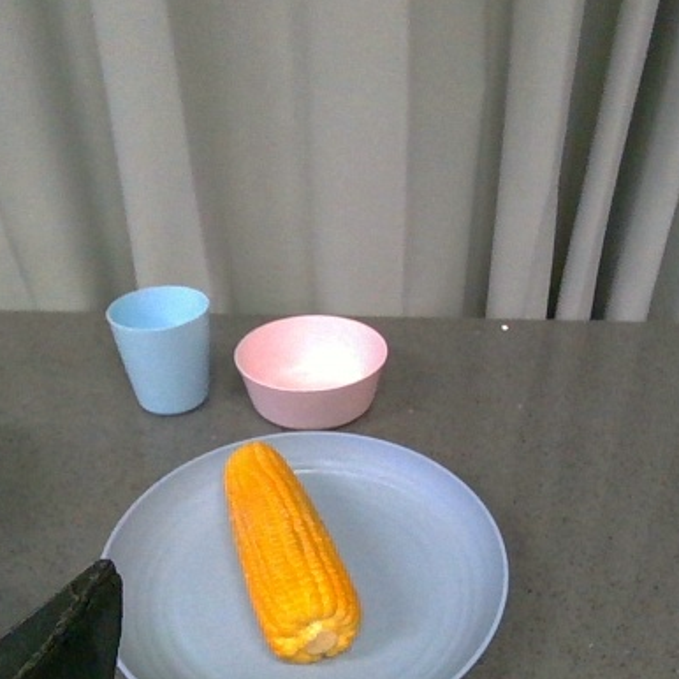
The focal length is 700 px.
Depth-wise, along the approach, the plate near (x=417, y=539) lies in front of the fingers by 26.2 cm.
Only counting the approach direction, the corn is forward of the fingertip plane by 18.3 cm.
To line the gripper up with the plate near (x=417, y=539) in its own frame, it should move 3.2 cm to the right and 21.0 cm down.
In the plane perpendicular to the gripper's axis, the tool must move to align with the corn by 3.3 cm to the left and 17.6 cm down.
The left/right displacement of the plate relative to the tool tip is 3.2 cm to the right.
